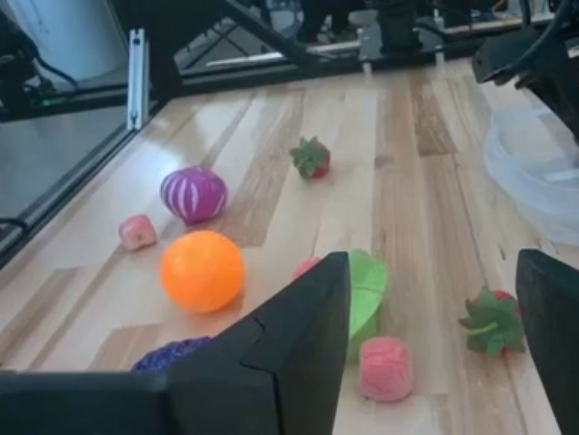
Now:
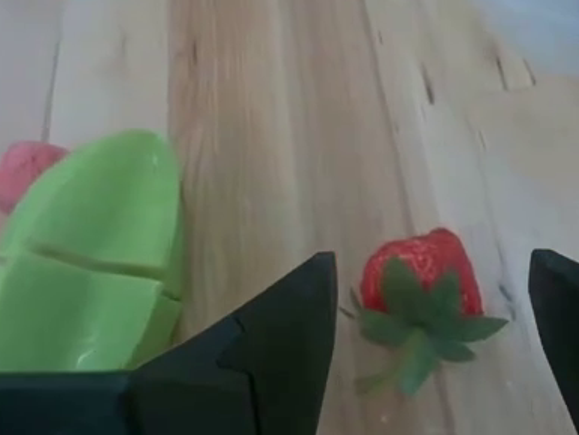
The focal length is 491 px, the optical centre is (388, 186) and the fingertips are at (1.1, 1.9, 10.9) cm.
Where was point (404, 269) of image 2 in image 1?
[490, 292]
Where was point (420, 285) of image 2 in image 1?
[497, 298]
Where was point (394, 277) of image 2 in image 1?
[481, 300]
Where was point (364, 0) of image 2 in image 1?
[469, 220]
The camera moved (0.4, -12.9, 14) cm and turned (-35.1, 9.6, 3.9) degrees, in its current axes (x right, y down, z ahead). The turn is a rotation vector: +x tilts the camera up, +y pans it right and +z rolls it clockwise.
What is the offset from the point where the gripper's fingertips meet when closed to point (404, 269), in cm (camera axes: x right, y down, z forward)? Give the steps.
In image 1: (490, 292)
Lens distortion: small
Corrected for the turn = (490, 292) rotated by (35.1, -9.6, -3.9) degrees = (404, -26)
Disparity in y = -26 - 269 = -295 px
Pixels from centre = -26 - 186 = -212 px
Depth = (focal length * move down - pixels from centre * move ahead) / disparity = (491 * (-12.9) - (-212) * 14) / (-295) = (-6333.9 - (-2968)) / (-295) = -3365.9 / (-295) = 11.4 cm
Right of the camera = (x - centre x) * depth / focal length = (404 - 388) * 11.4 / 491 = 0.4 cm
Down from the camera = (y - centre y) * depth / focal length = (269 - 186) * 11.4 / 491 = 1.9 cm
From the fingertips = (right, down, depth) - fingertips = (0.4, 1.9, 11.4) - (1.1, 1.9, 10.9) = (-0.7, 0.0, 0.5) cm
Is that point where the fingertips would close? yes
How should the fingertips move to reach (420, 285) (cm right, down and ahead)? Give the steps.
In image 1: (497, 298)
Lens distortion: small
Corrected for the turn = (497, 298) rotated by (35.1, -9.6, -3.9) degrees = (411, -20)
Disparity in y = -20 - 285 = -305 px
Pixels from centre = -20 - 186 = -206 px
Depth = (focal length * move down - pixels from centre * move ahead) / disparity = (491 * (-12.9) - (-206) * 14) / (-305) = (-6333.9 - (-2884)) / (-305) = -3449.9 / (-305) = 11.3 cm
Right of the camera = (x - centre x) * depth / focal length = (420 - 388) * 11.3 / 491 = 0.7 cm
Down from the camera = (y - centre y) * depth / focal length = (285 - 186) * 11.3 / 491 = 2.3 cm
From the fingertips = (right, down, depth) - fingertips = (0.7, 2.3, 11.3) - (1.1, 1.9, 10.9) = (-0.4, 0.4, 0.4) cm
Is that point where the fingertips would close? yes
